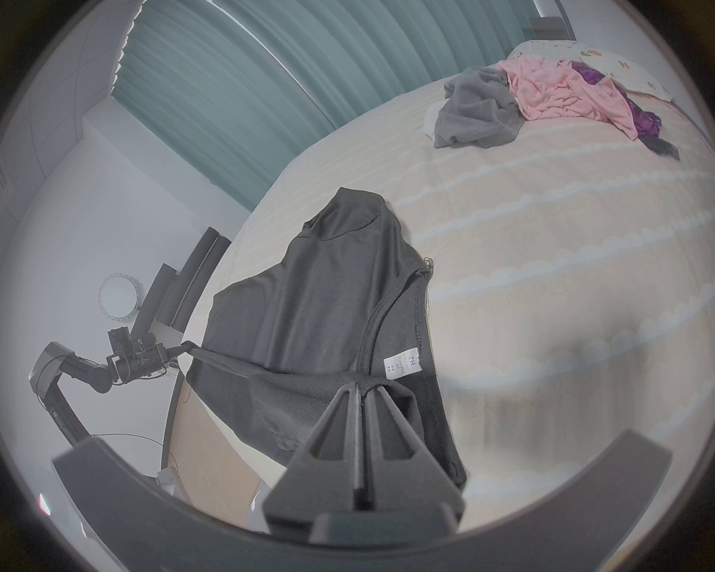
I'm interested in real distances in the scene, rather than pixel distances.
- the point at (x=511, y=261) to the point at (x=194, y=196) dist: 2759 millimetres
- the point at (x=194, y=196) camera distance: 1694 millimetres
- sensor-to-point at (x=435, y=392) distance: 127 millimetres
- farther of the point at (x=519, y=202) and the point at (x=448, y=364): the point at (x=519, y=202)
